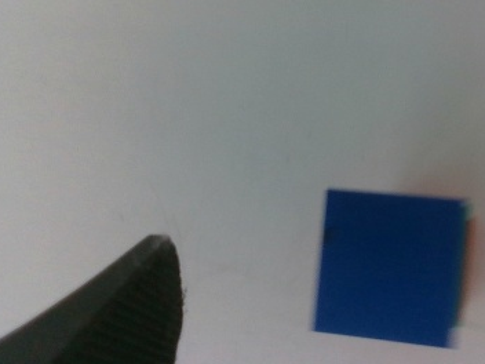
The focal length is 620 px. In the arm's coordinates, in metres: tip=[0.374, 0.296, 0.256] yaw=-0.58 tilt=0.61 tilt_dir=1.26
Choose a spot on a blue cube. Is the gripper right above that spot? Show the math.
Blue cube: pixel (393, 244)
Spot straight below the gripper: (404, 279)
Offset right in the image ≈ -0.004 m
Offset up in the image ≈ 0.012 m
Image right, in the arm's axes = (cos(yaw), sin(yaw)) = (cos(-0.58), sin(-0.58)) = (0.836, -0.548)
Image up, in the arm's axes = (-sin(yaw), cos(yaw)) = (0.548, 0.836)
Move = offset right × image right + offset up × image up = -0.004 × (0.836, -0.548) + 0.012 × (0.548, 0.836) = (0.003, 0.012) m
New position = tip + move = (0.374, 0.296) + (0.003, 0.012) = (0.377, 0.308) m
Distance to move = √(0.003² + 0.012²) = 0.012 m
Lined up (within 0.02 m)? 0.012 < 0.02, so yes
